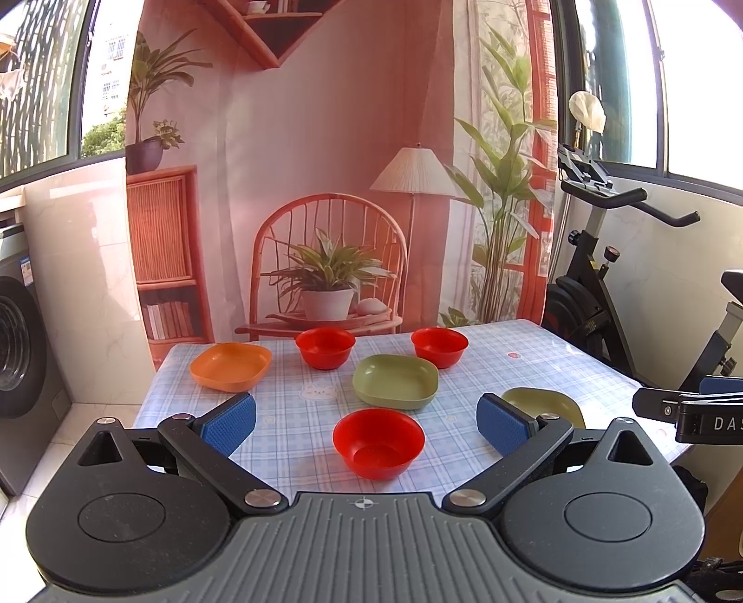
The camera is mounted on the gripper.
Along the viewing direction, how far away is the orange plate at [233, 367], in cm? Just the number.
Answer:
63.6
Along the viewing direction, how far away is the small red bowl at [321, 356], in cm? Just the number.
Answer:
62.2
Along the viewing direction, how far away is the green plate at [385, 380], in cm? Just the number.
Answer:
60.7
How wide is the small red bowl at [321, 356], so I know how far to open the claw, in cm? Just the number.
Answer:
10.4
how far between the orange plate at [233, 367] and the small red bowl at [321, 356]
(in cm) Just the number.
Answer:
17.9
